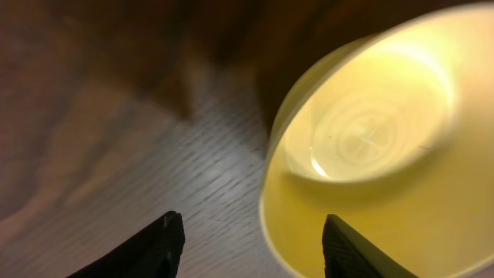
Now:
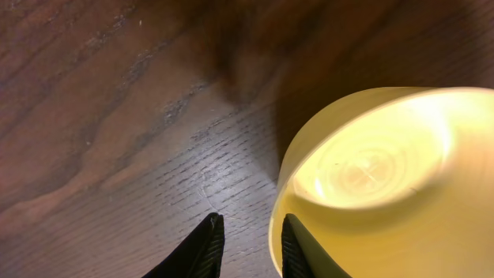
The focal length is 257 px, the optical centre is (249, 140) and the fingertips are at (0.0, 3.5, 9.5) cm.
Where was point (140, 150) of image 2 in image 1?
[98, 161]
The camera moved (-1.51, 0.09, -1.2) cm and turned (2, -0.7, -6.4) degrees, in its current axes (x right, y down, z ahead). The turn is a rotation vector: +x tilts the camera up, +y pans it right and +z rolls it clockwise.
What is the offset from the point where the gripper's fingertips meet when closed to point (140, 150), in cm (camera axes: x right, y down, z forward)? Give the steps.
Same point in image 1: (98, 161)
Lens distortion: small
Without the rotation = (98, 161) rotated by (-2, 0.7, 6.4) degrees = (100, 153)
Parallax in x = 100 - 140 = -40 px
Pixels from centre = 100 - 249 = -149 px
Depth = (focal length × move right - pixels from centre × move ahead) / parallax = (257 × (-1.51) - (-149) × (-1.2)) / (-40) = (-388.07 - 178.8) / (-40) = -566.87 / (-40) = 14.2 cm
Right of the camera = (x - centre x) × depth / focal length = (140 - 249) × 14.2 / 257 = -6.0 cm
Down from the camera = (y - centre y) × depth / focal length = (150 - 140) × 14.2 / 257 = 0.6 cm
Offset = (right, down, depth) - fingertips = (-6.0, 0.6, 14.2) - (0.0, 3.5, 9.5) = (-6.0, -2.9, 4.7) cm
Between the fingers? no
